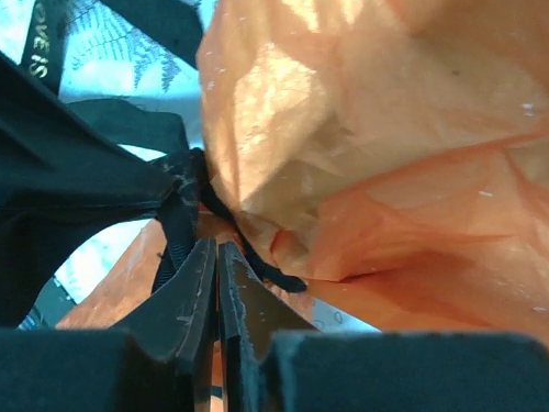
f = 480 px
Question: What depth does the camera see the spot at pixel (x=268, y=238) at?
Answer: Approximately 0.148 meters.

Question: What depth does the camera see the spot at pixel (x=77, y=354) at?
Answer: Approximately 0.032 meters.

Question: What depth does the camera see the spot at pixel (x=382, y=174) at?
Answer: Approximately 0.128 meters.

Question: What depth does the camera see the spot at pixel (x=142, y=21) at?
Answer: Approximately 0.221 meters.

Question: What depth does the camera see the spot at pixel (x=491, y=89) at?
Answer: Approximately 0.116 meters.

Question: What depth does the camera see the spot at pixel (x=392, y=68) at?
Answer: Approximately 0.117 meters.

